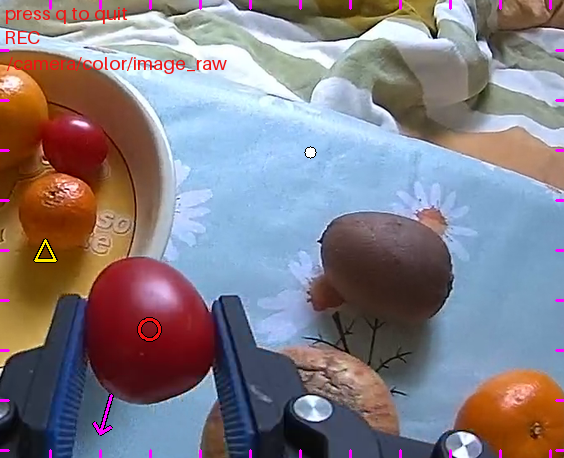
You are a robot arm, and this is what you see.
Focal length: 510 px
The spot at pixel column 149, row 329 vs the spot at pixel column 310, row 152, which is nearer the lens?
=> spot at pixel column 149, row 329
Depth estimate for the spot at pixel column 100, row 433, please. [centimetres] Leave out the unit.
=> 19.6
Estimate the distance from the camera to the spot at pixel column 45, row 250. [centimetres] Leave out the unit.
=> 22.3
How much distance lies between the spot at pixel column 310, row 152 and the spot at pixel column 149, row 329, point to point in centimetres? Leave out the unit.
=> 19.9
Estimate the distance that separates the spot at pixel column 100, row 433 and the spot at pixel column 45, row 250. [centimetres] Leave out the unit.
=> 9.1
